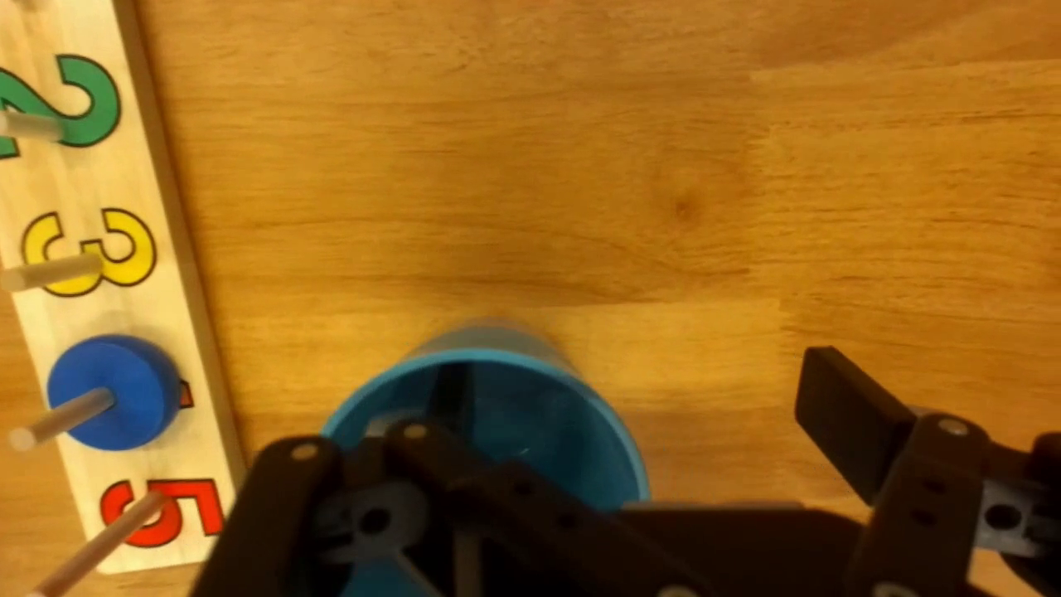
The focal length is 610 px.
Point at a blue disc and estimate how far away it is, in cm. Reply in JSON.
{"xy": [119, 363], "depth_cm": 19.0}
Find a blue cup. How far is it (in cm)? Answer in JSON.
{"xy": [547, 424], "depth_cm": 21.0}
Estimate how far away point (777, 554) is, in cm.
8.5
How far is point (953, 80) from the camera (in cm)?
19.7
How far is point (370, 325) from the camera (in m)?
0.208
